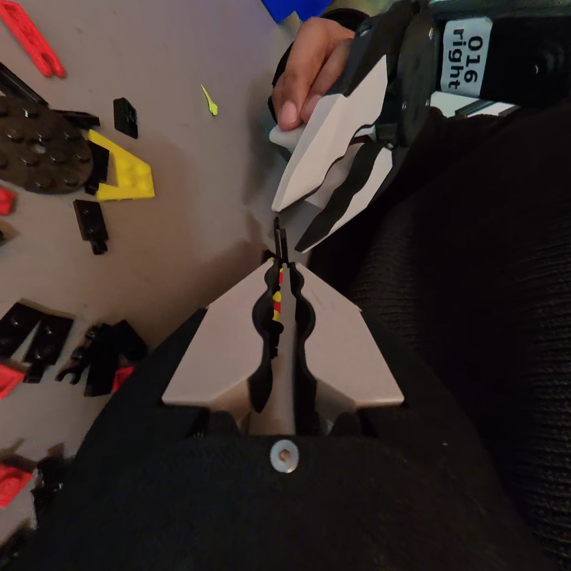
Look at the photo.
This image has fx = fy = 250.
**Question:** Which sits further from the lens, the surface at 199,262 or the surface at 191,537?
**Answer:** The surface at 199,262, I'd say.

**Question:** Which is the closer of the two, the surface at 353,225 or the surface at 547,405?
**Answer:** The closer one is the surface at 547,405.

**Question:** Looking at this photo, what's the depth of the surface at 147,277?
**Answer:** About 11.8 cm.

